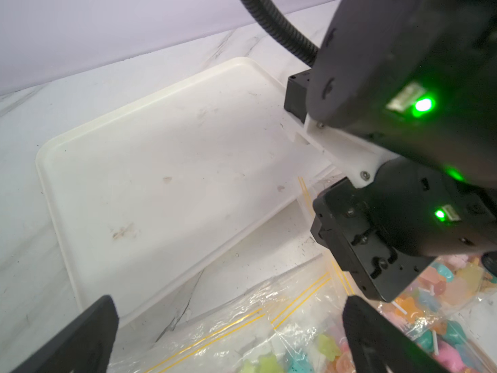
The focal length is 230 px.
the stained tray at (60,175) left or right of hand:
left
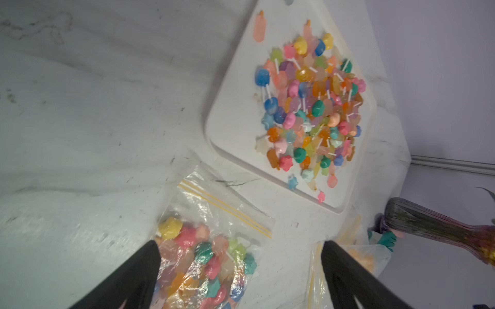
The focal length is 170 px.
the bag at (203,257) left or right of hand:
left
